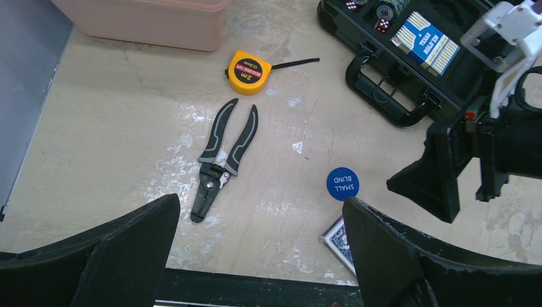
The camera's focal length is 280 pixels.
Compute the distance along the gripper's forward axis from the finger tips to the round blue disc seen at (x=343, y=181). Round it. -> roughly 6 inches
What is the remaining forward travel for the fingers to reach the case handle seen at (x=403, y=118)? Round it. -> roughly 10 inches
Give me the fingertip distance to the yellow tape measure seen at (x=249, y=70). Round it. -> roughly 11 inches
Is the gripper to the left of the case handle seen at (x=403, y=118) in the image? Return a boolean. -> true
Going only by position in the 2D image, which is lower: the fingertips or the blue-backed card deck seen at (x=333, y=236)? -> the blue-backed card deck seen at (x=333, y=236)
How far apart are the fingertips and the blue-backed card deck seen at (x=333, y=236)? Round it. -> roughly 10 inches
